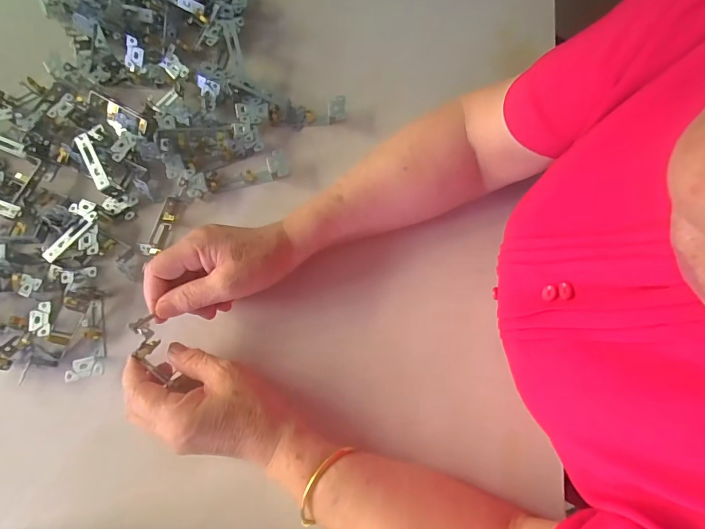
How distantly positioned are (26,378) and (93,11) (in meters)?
0.41

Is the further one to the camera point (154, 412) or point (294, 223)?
point (294, 223)

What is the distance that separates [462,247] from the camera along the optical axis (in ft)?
1.36

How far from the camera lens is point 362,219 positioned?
0.37 metres

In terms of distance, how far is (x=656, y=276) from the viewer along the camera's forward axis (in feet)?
0.67

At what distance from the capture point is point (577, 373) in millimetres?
242

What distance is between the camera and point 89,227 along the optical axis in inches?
15.21

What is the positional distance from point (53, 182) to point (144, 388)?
282 mm

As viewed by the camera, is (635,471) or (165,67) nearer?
(635,471)

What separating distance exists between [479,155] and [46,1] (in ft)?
1.81

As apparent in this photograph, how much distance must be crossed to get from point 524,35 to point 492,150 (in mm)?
235

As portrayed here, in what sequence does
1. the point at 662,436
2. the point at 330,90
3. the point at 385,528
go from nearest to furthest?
1. the point at 662,436
2. the point at 385,528
3. the point at 330,90

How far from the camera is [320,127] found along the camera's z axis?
17.75 inches

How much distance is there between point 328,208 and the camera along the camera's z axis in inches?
14.03

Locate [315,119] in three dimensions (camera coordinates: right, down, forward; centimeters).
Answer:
(-4.4, -17.3, 45.1)

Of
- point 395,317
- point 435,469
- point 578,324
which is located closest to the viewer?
point 578,324

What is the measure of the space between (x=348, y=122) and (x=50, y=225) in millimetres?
337

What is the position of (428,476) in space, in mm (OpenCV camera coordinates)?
(66, 184, 329)

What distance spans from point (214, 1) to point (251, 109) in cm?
15.3

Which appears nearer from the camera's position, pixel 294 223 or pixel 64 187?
pixel 294 223

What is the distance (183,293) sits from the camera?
0.32 metres

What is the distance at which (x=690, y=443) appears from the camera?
18.2 cm

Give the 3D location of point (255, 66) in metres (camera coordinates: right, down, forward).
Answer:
(-0.117, -0.239, 0.458)
